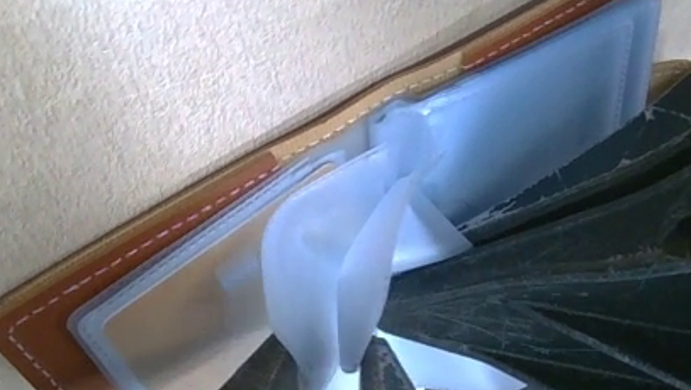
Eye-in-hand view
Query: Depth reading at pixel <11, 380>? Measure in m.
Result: 0.134 metres
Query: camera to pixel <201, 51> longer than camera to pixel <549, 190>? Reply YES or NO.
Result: NO
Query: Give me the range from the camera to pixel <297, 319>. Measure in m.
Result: 0.143 metres
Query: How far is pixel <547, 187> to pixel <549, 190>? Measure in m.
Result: 0.001 metres
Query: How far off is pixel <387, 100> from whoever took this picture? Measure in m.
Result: 0.147 metres
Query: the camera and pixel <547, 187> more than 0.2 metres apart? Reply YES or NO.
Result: NO
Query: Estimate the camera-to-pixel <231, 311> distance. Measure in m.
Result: 0.151 metres
